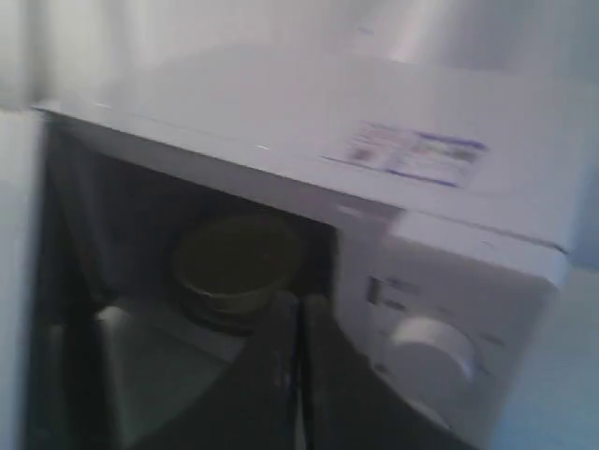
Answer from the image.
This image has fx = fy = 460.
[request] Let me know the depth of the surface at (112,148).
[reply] Around 35cm.
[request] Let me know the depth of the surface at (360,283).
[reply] Around 26cm.
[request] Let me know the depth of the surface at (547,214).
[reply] Around 23cm.
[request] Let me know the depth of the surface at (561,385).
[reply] Around 43cm.
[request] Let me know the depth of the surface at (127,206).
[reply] Around 42cm.
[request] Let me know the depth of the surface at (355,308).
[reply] Around 27cm.
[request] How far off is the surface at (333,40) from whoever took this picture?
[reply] Around 56cm.
